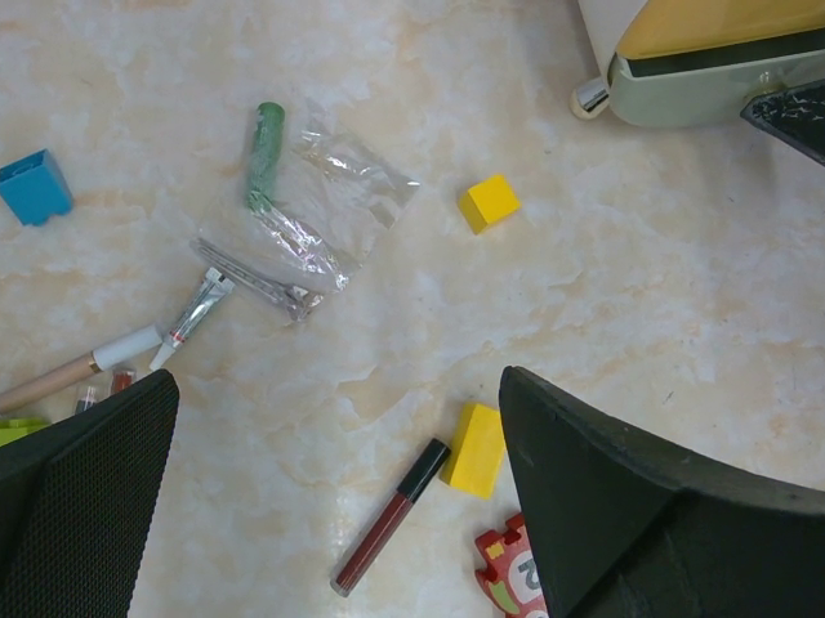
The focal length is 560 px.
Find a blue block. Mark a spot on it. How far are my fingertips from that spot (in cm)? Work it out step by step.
Where the fingertips would meet: at (337, 381), depth: about 14.9 cm
Blue block: at (30, 186), depth: about 32.7 cm
Ahead = object depth - fingertip depth = 32.7 - 14.9 = 17.8 cm
Right of the fingertips: about -18.2 cm
Down from the fingertips: about -9.2 cm
Distance = sqrt(ahead^2 + right^2 + down^2) = sqrt(17.8^2 + (-18.2)^2 + (-9.2)^2) = 27.1 cm
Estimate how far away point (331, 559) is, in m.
0.327
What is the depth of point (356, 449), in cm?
33.7
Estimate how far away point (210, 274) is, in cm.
34.3
